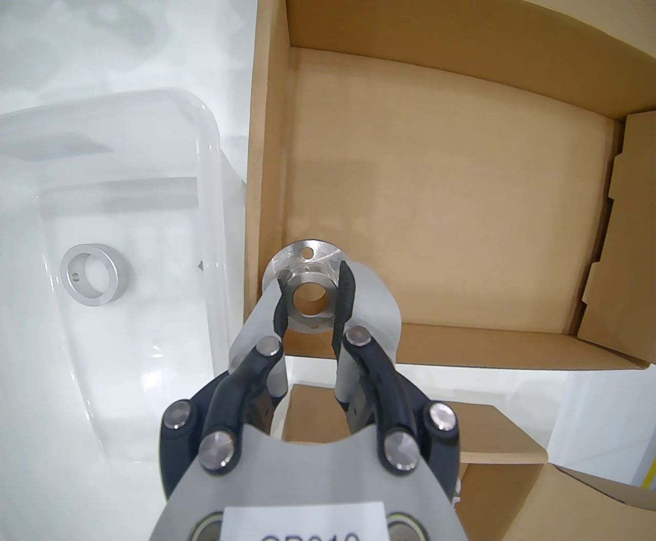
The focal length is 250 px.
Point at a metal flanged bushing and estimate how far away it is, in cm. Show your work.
Position in the image: (76, 282)
Edge pixels: (60, 275), (128, 275)
Size in the image = 128 - 60 = 68 px
Real size ~ 5.5 cm
Distance from the camera = focal length * real size / size in the image = 250 * 5.5 / 68 = 20.2 cm
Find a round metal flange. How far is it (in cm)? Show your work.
Position in the image: (304, 262)
Edge pixels: (292, 329), (310, 239)
Size in the image = sqrt((310 - 292)**2 + (329 - 239)**2) = 92 px
Real size ~ 4.8 cm
Distance from the camera = focal length * real size / size in the image = 250 * 4.8 / 92 = 13.0 cm
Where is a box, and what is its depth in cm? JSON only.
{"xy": [452, 143], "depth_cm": 19.6}
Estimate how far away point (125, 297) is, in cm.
21.3
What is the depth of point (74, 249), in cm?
19.5
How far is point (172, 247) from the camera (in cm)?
20.7
